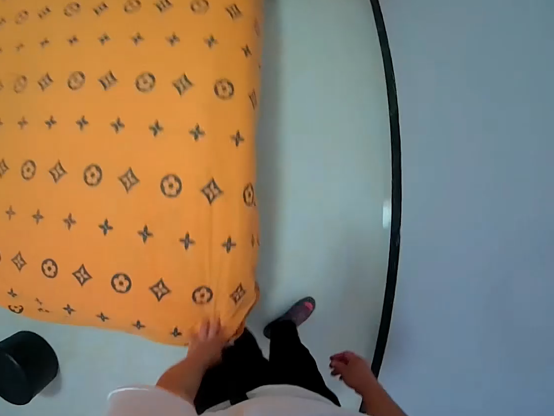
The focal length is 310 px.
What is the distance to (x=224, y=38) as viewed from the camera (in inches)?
27.73

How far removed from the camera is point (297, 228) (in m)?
1.33

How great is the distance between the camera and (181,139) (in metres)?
0.68

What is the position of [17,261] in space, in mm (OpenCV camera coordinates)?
(-680, 156, 584)

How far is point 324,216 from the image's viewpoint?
4.415 ft

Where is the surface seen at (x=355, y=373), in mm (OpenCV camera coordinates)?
(175, 334, 545)

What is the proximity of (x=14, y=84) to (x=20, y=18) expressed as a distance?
0.833 feet

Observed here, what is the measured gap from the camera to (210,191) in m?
0.70

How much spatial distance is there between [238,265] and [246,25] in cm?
65.0

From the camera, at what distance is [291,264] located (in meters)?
1.32

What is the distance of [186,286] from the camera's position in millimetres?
696

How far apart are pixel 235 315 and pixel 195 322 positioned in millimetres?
110

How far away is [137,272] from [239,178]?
0.34 metres

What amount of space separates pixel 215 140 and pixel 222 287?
14.15 inches

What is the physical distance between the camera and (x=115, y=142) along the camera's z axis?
2.146 ft

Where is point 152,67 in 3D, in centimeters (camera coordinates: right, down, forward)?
(-30.7, -36.4, 67.4)

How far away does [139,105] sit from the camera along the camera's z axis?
667 mm

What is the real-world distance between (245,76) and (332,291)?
994mm
